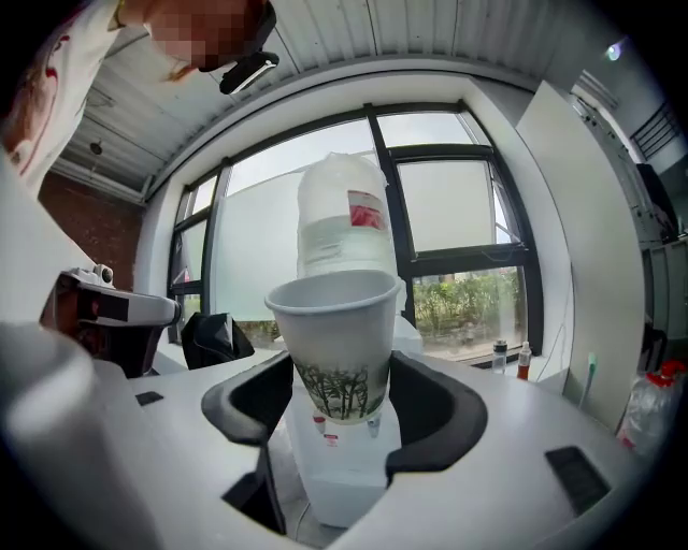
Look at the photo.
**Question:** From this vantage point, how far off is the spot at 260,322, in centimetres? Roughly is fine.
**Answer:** 117 cm

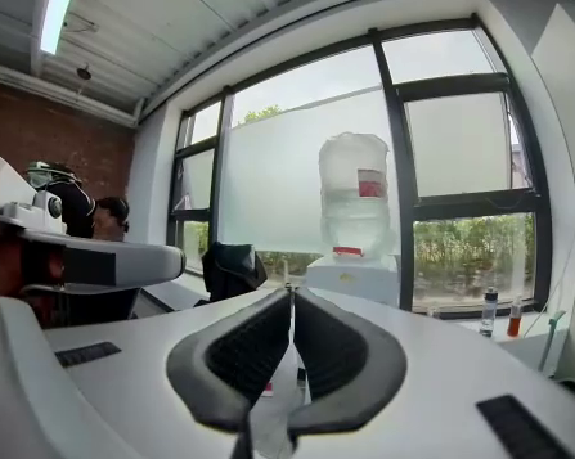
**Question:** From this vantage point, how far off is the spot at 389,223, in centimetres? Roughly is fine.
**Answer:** 67 cm

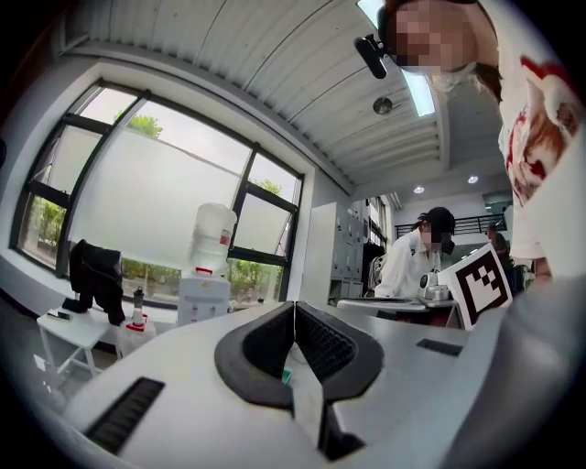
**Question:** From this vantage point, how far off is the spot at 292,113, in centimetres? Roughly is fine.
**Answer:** 152 cm

